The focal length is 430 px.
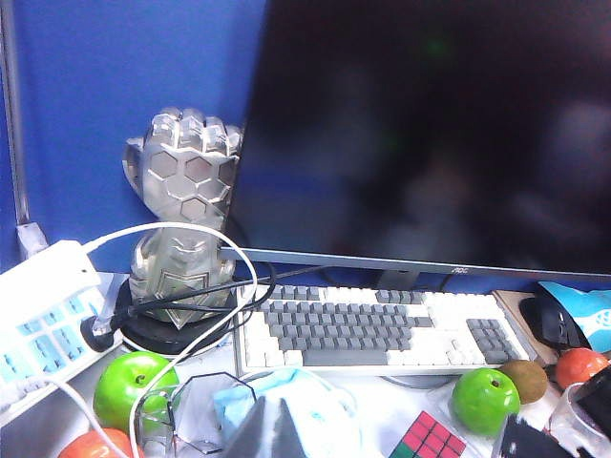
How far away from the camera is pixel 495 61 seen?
15.64 inches

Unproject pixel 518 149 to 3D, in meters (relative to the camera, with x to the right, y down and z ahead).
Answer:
(0.219, -0.086, 0.466)

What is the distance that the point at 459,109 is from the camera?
0.420m

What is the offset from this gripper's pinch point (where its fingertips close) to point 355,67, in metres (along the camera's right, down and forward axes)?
(0.045, -0.179, 0.280)

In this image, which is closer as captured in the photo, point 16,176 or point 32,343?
point 32,343

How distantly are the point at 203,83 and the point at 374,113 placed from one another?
197mm

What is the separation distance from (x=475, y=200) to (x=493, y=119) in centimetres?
9.9

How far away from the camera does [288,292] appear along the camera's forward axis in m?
0.619

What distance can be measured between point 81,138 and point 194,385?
1.025ft

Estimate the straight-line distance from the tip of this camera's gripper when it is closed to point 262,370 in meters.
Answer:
0.453

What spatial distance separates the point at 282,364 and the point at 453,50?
39.3 centimetres

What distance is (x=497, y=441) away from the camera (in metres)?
0.409

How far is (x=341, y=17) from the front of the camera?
0.348m

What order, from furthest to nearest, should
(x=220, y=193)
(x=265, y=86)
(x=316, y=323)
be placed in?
1. (x=316, y=323)
2. (x=220, y=193)
3. (x=265, y=86)

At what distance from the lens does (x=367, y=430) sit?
1.732ft

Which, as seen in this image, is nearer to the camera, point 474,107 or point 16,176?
point 474,107

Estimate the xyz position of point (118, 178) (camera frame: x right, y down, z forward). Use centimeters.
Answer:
(-23.6, -6.2, 52.7)

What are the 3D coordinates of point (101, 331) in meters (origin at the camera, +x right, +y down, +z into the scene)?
(-0.219, 0.105, 0.450)

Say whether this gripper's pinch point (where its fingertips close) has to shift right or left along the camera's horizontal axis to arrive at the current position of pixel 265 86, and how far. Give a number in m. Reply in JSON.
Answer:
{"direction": "left", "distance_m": 0.032}

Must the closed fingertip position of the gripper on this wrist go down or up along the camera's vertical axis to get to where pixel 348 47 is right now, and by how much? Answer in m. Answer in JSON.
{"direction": "up", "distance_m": 0.191}

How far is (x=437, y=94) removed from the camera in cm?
40.5

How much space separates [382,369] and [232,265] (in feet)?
0.793

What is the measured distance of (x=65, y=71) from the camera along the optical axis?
1.457 feet

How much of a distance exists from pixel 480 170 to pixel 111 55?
40.5 cm

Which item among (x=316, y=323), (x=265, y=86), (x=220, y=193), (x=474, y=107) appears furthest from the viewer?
(x=316, y=323)

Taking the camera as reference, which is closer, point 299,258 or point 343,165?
point 343,165

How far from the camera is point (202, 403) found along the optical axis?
50.5cm
